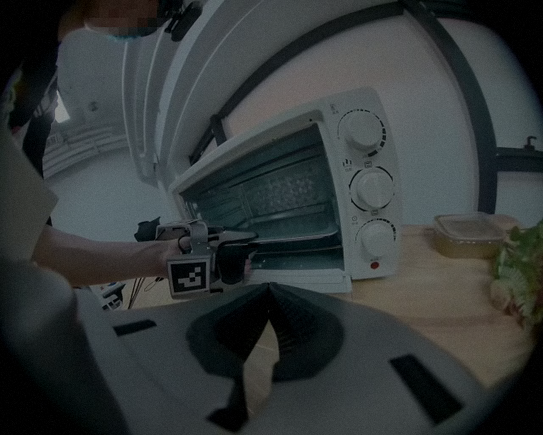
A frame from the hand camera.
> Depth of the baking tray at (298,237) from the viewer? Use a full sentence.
The photo places the baking tray at (298,237) at a depth of 221 mm.
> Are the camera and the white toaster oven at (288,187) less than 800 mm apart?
yes
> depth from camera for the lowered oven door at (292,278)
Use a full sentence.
The lowered oven door at (292,278) appears at a camera distance of 204 mm.
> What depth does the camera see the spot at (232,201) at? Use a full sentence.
Relative to the camera, the spot at (232,201) sits at a depth of 423 mm.
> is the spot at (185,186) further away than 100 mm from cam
yes
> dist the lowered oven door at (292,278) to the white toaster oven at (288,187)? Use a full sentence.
The straight-line distance between the lowered oven door at (292,278) and the white toaster oven at (288,187) is 286 mm.
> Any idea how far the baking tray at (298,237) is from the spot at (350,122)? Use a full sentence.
Between the baking tray at (298,237) and the spot at (350,122), the distance is 180 mm.
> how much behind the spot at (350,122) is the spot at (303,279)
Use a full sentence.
How much farther the spot at (303,279) is than the spot at (350,122) from the camera: 98 mm.
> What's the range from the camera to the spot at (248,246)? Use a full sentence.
In camera coordinates, the spot at (248,246) has a depth of 257 mm.
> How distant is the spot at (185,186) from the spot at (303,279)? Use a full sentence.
distance from the spot at (303,279) to the spot at (185,186) is roughly 294 mm
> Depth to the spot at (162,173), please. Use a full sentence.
The camera is separated from the spot at (162,173) by 1782 mm.
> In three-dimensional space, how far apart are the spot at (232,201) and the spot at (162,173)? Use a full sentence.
The real-world distance between the spot at (232,201) and the spot at (162,173) is approximately 2354 mm.
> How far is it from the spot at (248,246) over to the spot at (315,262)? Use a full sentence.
The distance from the spot at (248,246) to the spot at (315,262) is 137 mm.
